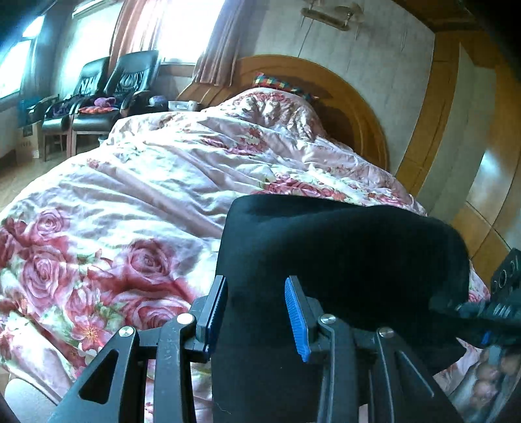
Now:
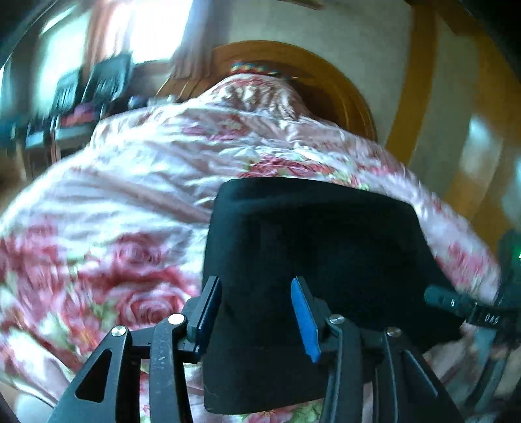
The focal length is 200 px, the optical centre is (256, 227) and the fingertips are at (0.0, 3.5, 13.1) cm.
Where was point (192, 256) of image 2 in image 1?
[202, 271]
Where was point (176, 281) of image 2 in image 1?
[184, 294]
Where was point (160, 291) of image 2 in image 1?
[168, 301]
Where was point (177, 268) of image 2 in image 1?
[186, 282]
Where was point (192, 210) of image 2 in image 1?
[205, 224]
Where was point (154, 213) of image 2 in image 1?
[168, 222]
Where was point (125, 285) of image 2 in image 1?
[134, 291]
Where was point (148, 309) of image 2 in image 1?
[155, 317]
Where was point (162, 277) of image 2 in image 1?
[171, 288]
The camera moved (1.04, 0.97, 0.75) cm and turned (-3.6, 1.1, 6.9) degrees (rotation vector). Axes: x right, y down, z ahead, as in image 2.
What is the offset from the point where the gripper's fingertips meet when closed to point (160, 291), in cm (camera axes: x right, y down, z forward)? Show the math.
Same point in image 1: (168, 301)
Lens distortion: too large to triangulate
Estimated depth ≈ 16.1 cm
Right of the camera ≈ -8.7 cm
Down from the camera ≈ 5.8 cm
From the fingertips = (right, down, depth) − fingertips = (-8.7, 5.8, 16.1) − (0.0, 3.5, 13.1) = (-8.7, 2.3, 3.0) cm
Between the fingers? no
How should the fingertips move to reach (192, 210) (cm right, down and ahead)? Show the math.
Same point in image 1: (205, 224)
Lens distortion: small
Corrected for the turn = (205, 224) rotated by (3.6, -1.1, -6.9) degrees = (200, 218)
Parallax in x = 200 − 192 = 8 px, too small to triangulate
Estimated depth ≈ 25.0 cm
Right of the camera ≈ -8.3 cm
Down from the camera ≈ -2.2 cm
From the fingertips = (right, down, depth) − fingertips = (-8.3, -2.2, 25.0) − (0.0, 3.5, 13.1) = (-8.3, -5.7, 11.9) cm
Between the fingers? no
